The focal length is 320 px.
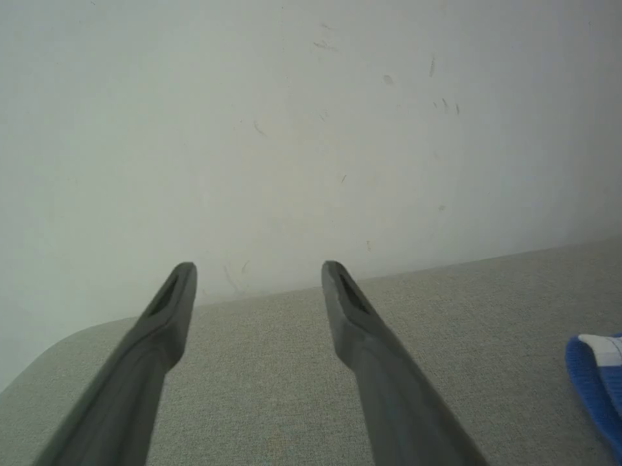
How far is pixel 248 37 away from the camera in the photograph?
0.427 meters

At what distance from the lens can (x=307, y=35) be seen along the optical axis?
436mm

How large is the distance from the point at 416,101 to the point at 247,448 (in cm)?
48.8

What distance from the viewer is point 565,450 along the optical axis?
8.18 inches

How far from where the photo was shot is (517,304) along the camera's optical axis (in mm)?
340

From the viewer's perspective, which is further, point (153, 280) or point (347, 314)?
point (153, 280)

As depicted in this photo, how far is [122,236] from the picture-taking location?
20.90 inches

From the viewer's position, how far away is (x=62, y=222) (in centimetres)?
50.6

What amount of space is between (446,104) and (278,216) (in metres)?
0.313

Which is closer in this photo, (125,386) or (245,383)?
(125,386)

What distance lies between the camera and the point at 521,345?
29.1 cm

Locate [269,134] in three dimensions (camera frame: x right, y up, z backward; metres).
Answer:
(-0.063, 0.153, -0.485)

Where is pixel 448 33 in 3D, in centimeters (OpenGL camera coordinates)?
(19.5, 28.4, -46.2)

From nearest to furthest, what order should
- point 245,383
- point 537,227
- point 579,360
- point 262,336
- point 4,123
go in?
point 579,360
point 245,383
point 262,336
point 4,123
point 537,227

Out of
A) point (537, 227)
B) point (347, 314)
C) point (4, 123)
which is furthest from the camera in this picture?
point (537, 227)

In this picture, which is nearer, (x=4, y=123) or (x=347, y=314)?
(x=347, y=314)

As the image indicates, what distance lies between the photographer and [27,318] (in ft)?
1.894

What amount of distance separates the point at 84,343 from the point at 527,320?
54.9 cm

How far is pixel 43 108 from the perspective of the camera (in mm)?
429

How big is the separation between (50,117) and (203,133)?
240mm

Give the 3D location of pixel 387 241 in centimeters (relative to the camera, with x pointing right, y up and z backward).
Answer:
(13.4, -1.5, -58.6)

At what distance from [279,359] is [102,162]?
41.6cm

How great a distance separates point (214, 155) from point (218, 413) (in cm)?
36.2
